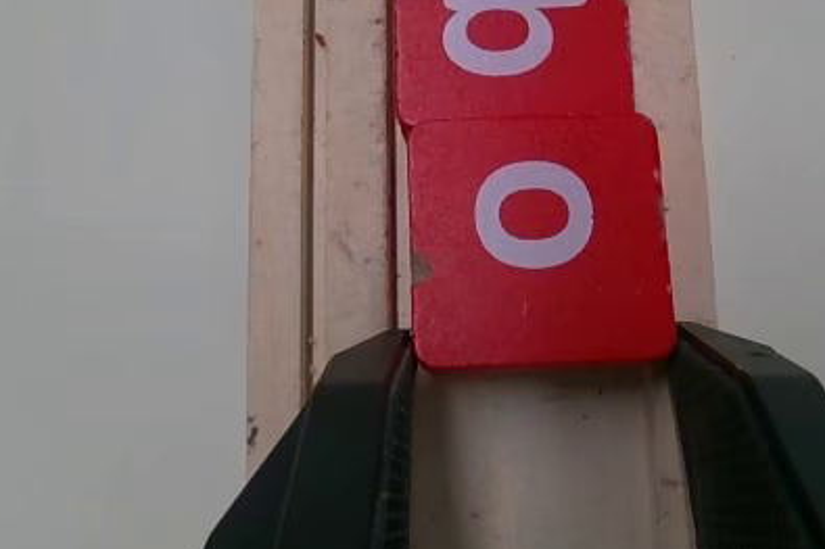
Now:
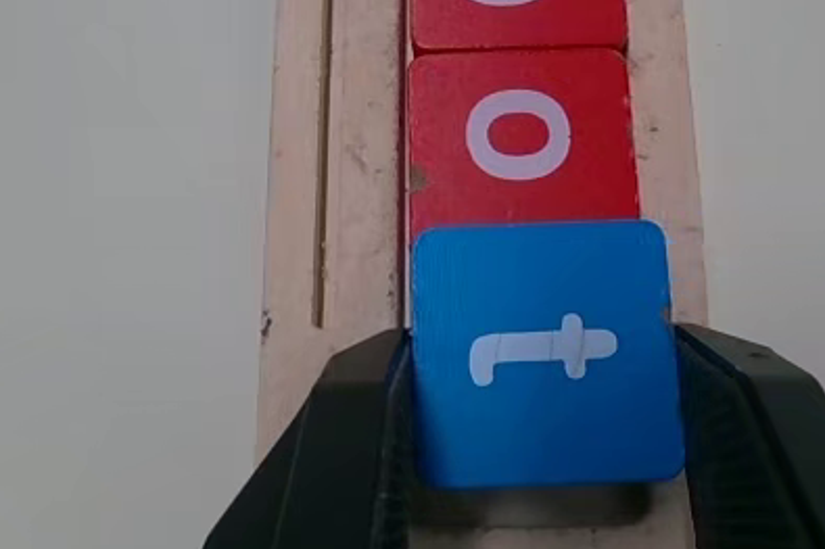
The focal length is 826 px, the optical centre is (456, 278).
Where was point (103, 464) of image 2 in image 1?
out of view
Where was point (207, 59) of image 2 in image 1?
[181, 125]
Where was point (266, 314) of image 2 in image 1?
[251, 421]
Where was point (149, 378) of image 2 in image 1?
[137, 480]
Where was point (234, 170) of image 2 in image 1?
[216, 250]
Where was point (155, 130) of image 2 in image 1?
[129, 206]
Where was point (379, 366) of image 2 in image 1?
on the gripper
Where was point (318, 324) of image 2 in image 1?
hidden
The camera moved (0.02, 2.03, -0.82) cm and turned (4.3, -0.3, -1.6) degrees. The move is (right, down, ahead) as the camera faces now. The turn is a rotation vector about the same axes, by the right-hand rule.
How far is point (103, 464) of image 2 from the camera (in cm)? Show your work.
Match in image 1: out of view, so can't triangulate
Estimated depth ≈ 11.6 cm
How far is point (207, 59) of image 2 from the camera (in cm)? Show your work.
Match in image 1: (181, 125)
Lens distortion: small
Corrected for the turn = (181, 125) rotated by (-4.3, 0.3, 1.6) degrees = (192, 181)
Disparity in y = 181 - 59 = 122 px
Pixels from centre = 181 - 278 = -97 px
Depth = (focal length * move down - pixels from centre * move ahead) / disparity = (826 * 2.03 - (-97) * (-0.82)) / 122 = (1676.78 - 79.54) / 122 = 1597.24 / 122 = 13.1 cm
